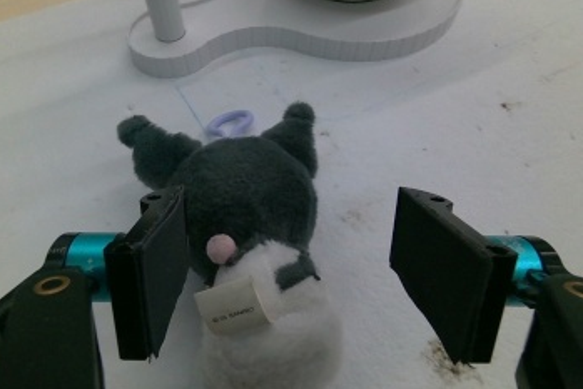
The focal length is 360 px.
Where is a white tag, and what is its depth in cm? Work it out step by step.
Pixel: (233, 311)
Opposite edges: (224, 285), (240, 331)
Span in pixels = √((240 - 224)² + (331 - 285)²) = 49 px
Real span ≈ 1.5 cm
Distance = focal length · real span / span in pixels = 360 · 1.5 / 49 = 11.0 cm
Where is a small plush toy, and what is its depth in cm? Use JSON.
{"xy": [244, 176], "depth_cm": 13.4}
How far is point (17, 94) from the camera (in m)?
0.234
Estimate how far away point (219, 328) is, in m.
0.106
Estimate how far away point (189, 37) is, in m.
0.237
